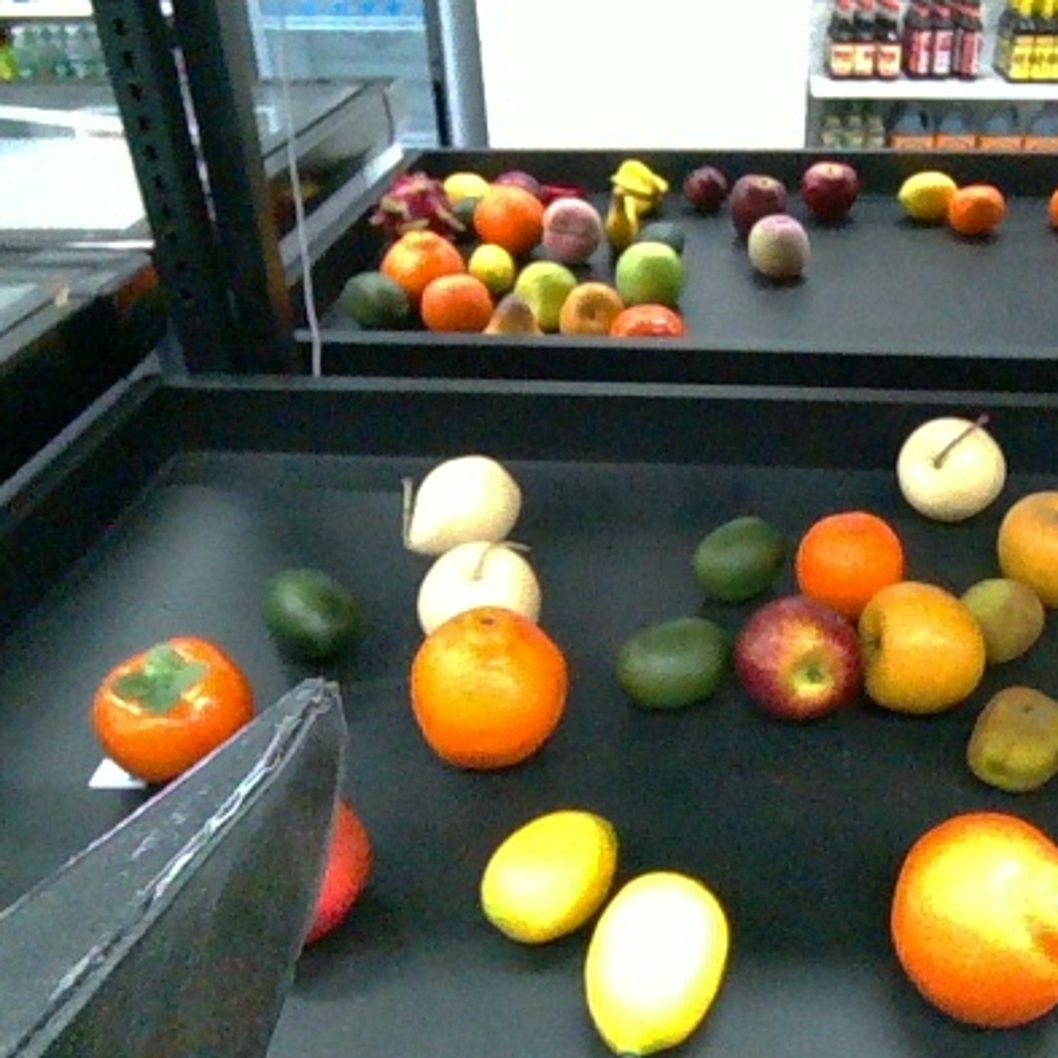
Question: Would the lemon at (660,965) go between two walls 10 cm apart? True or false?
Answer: True

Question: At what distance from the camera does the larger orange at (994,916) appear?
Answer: ~50 cm

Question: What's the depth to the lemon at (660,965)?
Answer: ~51 cm

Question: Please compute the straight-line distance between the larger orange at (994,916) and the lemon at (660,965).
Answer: ~16 cm

